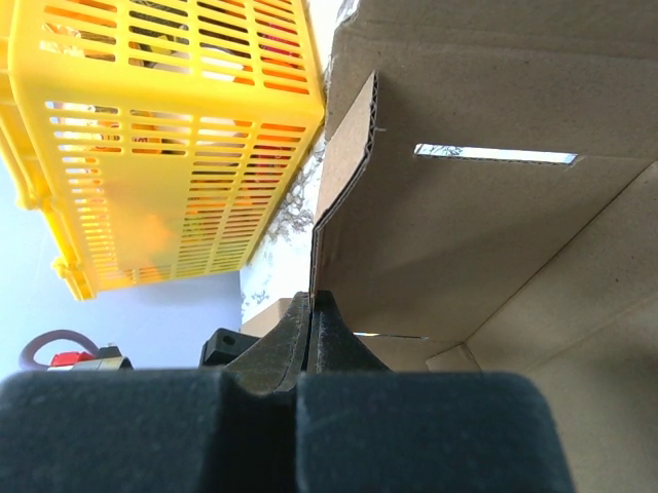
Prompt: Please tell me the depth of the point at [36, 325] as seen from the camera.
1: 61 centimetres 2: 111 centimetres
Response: 1: 61 centimetres

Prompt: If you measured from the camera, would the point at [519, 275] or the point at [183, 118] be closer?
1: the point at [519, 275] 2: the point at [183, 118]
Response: 1: the point at [519, 275]

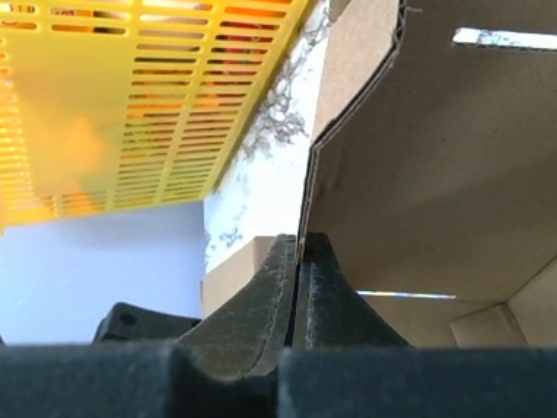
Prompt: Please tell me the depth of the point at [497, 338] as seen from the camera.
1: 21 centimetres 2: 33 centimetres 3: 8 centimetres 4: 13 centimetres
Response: 1: 21 centimetres

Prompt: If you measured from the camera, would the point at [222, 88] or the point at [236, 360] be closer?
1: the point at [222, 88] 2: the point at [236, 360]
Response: 2: the point at [236, 360]

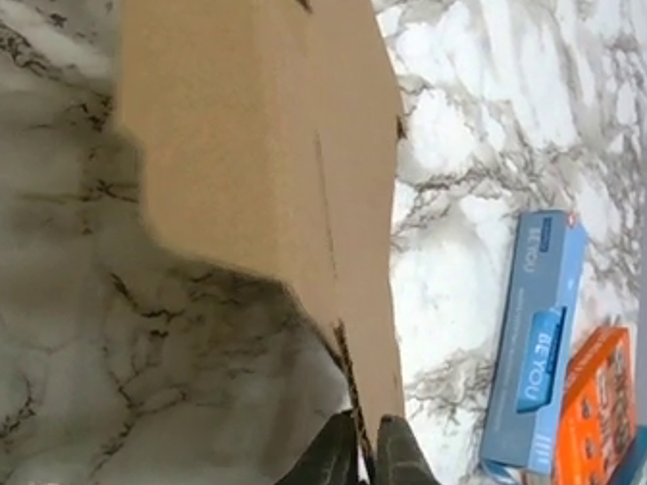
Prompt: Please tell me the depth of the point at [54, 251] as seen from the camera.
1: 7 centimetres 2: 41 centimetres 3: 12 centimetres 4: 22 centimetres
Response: 4: 22 centimetres

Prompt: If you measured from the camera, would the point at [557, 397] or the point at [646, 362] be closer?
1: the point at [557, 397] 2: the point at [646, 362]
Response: 1: the point at [557, 397]

